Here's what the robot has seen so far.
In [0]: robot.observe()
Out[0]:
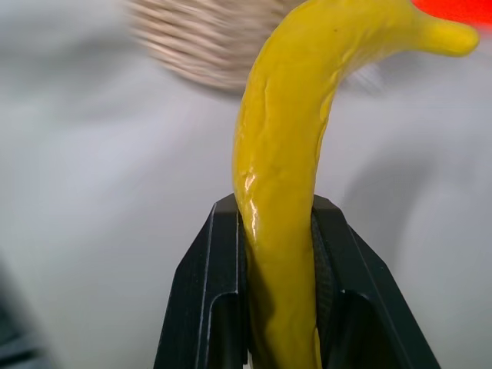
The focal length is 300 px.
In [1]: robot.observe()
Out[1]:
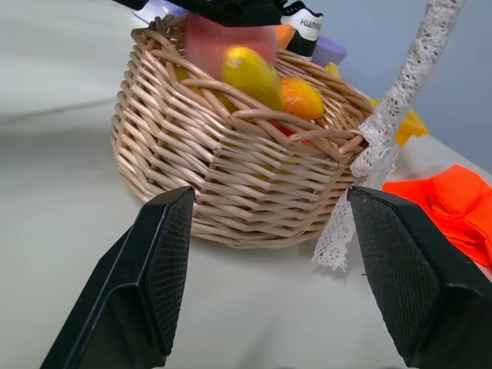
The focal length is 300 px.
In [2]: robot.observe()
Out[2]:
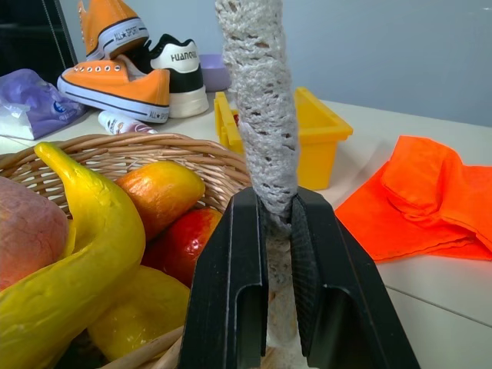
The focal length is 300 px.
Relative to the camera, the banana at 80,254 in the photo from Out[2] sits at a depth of 0.13 m.
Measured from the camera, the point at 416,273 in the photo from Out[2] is 0.24 m away.
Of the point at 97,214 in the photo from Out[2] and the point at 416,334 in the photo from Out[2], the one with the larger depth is the point at 416,334 in the photo from Out[2].
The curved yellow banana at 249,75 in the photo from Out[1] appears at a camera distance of 0.16 m.
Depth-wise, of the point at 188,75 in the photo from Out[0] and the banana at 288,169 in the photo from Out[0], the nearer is the banana at 288,169 in the photo from Out[0].
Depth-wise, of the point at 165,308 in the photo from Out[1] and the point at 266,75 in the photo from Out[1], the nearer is the point at 165,308 in the photo from Out[1].
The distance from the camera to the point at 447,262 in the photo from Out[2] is 0.25 m.
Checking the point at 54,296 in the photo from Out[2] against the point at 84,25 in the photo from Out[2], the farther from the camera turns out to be the point at 84,25 in the photo from Out[2].
